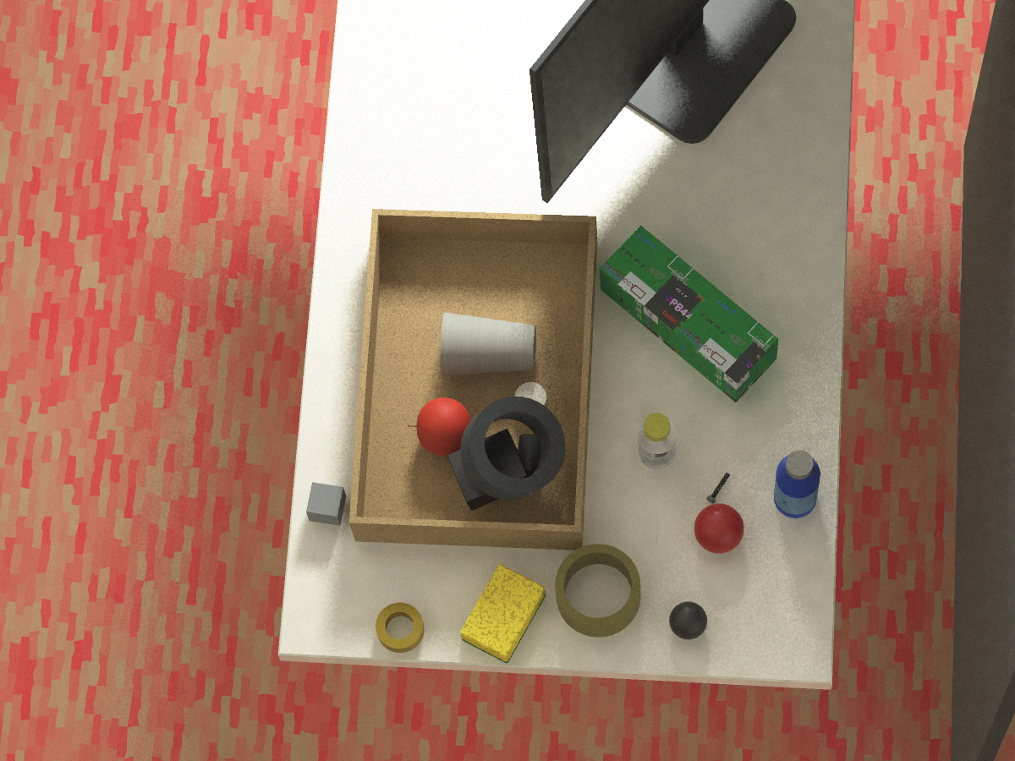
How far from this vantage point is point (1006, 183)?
12.549 ft

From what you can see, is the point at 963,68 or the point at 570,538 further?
the point at 963,68

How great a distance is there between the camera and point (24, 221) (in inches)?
180.79

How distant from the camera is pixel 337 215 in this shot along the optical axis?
12.507 feet

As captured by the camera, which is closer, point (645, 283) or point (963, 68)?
point (645, 283)

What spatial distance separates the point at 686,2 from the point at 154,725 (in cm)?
129.6

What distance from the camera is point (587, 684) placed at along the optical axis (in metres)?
4.33

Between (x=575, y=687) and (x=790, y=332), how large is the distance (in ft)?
2.60

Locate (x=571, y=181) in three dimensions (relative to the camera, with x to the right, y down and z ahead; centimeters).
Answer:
(7.6, -23.6, 381.2)

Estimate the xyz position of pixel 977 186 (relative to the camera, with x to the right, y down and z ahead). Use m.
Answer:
(0.625, -0.258, 4.280)

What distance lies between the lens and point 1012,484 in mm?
3568

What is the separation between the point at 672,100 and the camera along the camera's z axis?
382.9 cm

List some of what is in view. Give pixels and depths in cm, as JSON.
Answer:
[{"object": "ball", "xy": [688, 620], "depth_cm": 358.7}, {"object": "bottle", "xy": [797, 484], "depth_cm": 356.6}]

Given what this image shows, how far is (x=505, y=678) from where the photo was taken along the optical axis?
4.34 meters

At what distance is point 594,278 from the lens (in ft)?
12.22

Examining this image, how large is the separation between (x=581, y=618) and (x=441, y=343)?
1.169 ft

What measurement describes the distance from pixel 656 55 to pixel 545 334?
348 millimetres
